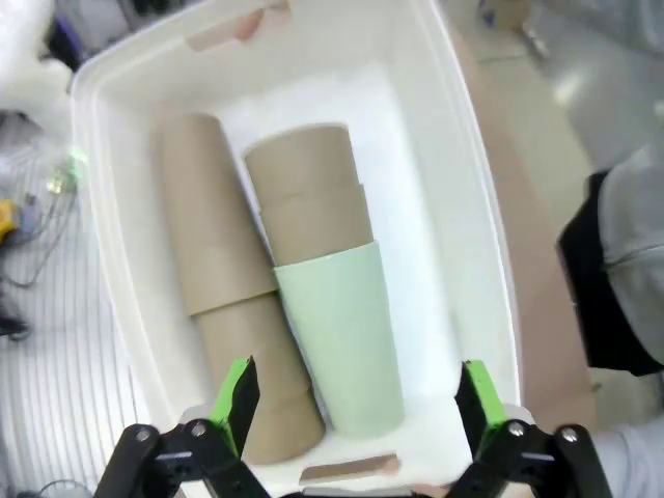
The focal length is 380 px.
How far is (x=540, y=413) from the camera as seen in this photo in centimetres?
42.3

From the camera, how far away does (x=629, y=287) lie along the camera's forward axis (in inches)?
18.43

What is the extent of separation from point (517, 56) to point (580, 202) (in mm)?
975

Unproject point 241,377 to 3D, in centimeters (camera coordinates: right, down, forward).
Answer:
(-3.2, 4.1, 12.5)

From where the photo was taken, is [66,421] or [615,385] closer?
[66,421]

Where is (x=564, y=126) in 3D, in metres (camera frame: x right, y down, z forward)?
(1.230, -0.710, 1.626)

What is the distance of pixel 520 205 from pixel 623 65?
8.582 feet

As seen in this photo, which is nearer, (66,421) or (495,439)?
(495,439)

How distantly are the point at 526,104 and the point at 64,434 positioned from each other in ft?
7.306

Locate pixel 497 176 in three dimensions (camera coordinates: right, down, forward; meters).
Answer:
(0.252, -0.127, 0.525)

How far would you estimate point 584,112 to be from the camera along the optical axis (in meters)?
1.669

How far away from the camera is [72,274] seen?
0.631 m

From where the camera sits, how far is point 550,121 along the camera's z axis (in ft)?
5.342

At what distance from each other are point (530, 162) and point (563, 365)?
4.572 feet

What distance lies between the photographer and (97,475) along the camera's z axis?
0.520m

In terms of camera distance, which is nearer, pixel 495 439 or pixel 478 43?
pixel 495 439

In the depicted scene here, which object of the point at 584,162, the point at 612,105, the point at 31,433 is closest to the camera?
the point at 31,433

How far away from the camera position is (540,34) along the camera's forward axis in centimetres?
187.0

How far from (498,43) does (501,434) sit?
2379 millimetres

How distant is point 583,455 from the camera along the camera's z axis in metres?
0.071

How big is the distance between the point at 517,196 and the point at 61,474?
0.975 m

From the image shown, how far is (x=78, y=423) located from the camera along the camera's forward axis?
0.547m

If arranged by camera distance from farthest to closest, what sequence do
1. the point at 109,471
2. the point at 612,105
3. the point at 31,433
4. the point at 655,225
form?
the point at 612,105 > the point at 31,433 > the point at 655,225 > the point at 109,471
